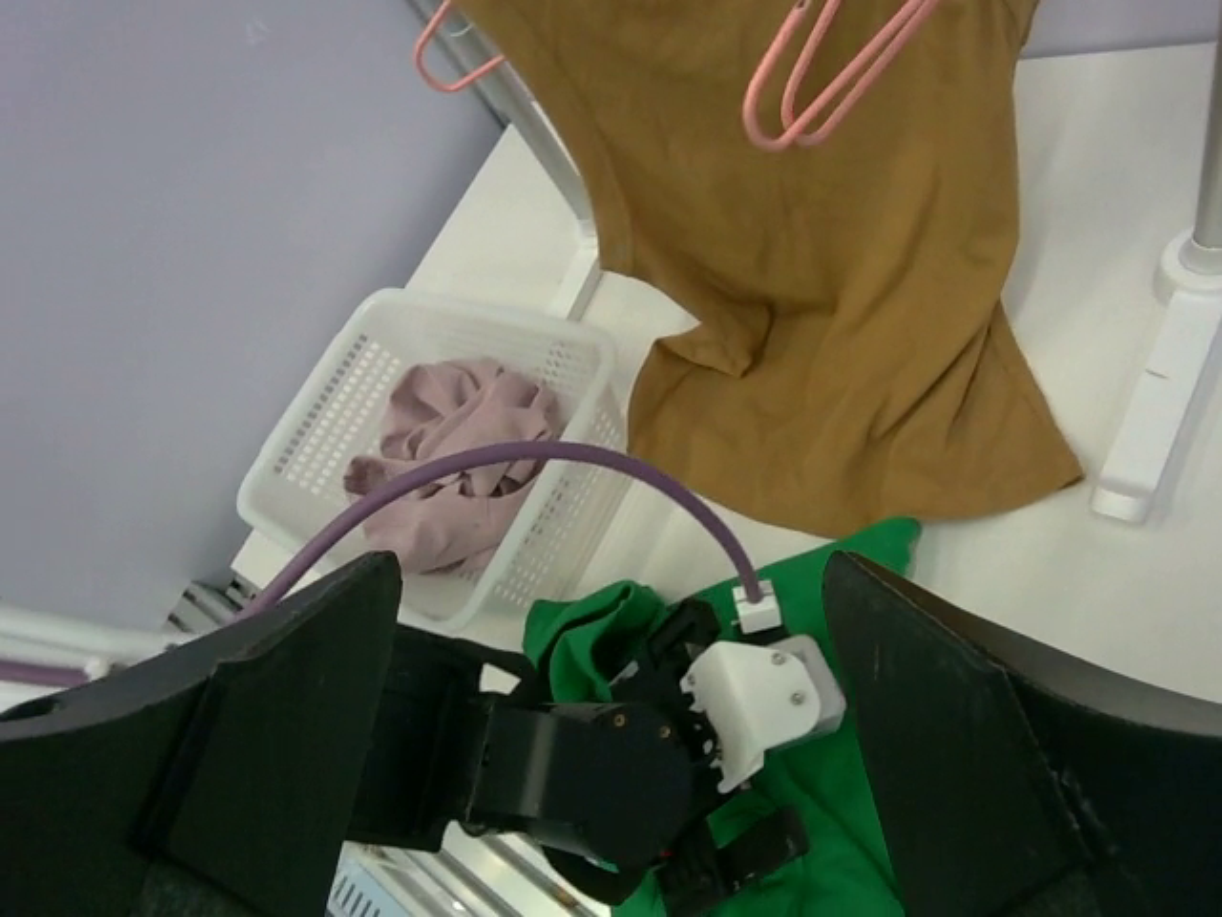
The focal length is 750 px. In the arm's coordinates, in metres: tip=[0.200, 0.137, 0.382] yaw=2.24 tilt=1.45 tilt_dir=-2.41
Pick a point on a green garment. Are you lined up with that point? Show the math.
Green garment: pixel (842, 879)
Spot straight below the gripper: (915, 805)
Error right in the image ≈ -0.041 m
Error up in the image ≈ -0.038 m
Image right, in the arm's axes = (cos(yaw), sin(yaw)) = (cos(2.24), sin(2.24)) = (-0.620, 0.784)
Image up, in the arm's axes = (-sin(yaw), cos(yaw)) = (-0.784, -0.620)
Move = error right × image right + error up × image up = -0.041 × (-0.620, 0.784) + (-0.038) × (-0.784, -0.620) = (0.055, -0.009) m
New position = tip + move = (0.200, 0.137) + (0.055, -0.009) = (0.255, 0.128) m
Length of the move = √(0.055² + (-0.009)²) = 0.056 m
Lined up (within 0.02 m)? 0.056 ≥ 0.02, so no
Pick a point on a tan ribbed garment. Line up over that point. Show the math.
Tan ribbed garment: pixel (850, 386)
Spot straight below the gripper: (915, 805)
Error right in the image ≈ 0.015 m, ignoring height (the point only appears left of the landing spot because of the viewpoint)
Error up in the image ≈ 0.277 m
Image right, in the arm's axes = (cos(yaw), sin(yaw)) = (cos(2.24), sin(2.24)) = (-0.620, 0.784)
Image up, in the arm's axes = (-sin(yaw), cos(yaw)) = (-0.784, -0.620)
Move = error right × image right + error up × image up = 0.015 × (-0.620, 0.784) + 0.277 × (-0.784, -0.620) = (-0.226, -0.160) m
New position = tip + move = (0.200, 0.137) + (-0.226, -0.160) = (-0.026, -0.023) m
Length of the move = √((-0.226)² + (-0.160)²) = 0.277 m
Lined up before moving (within 0.02 m)? 0.277 ≥ 0.02, so no
